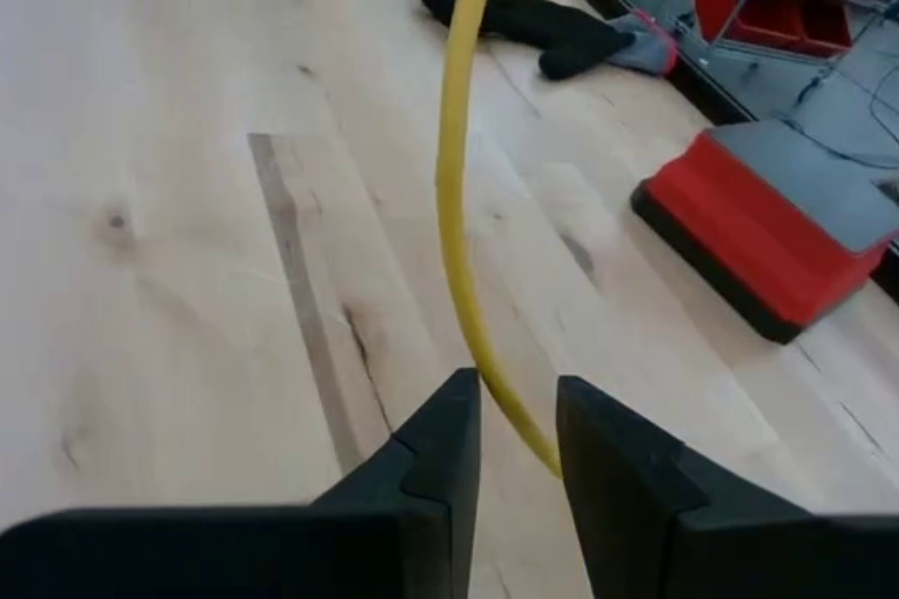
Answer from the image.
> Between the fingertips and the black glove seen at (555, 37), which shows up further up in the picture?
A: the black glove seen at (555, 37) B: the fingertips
A
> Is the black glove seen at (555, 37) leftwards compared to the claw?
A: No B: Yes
A
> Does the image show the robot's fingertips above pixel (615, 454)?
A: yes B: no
A
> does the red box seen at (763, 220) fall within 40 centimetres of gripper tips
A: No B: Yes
B
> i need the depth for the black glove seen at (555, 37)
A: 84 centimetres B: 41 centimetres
B
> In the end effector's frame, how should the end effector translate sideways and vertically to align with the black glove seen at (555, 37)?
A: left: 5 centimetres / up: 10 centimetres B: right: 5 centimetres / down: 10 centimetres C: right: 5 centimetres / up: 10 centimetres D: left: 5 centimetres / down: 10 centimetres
C
